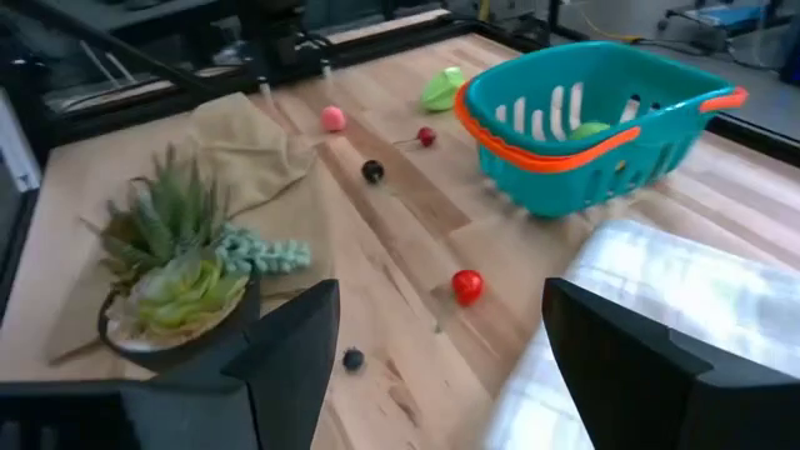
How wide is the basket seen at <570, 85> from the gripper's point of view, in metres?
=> 0.228 metres.
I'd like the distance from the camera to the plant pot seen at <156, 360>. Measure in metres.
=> 0.245 metres.
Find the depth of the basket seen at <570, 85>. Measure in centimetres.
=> 45.6 centimetres.
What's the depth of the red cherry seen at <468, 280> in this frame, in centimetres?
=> 30.9 centimetres.
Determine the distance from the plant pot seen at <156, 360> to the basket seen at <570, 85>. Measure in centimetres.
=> 46.3 centimetres.
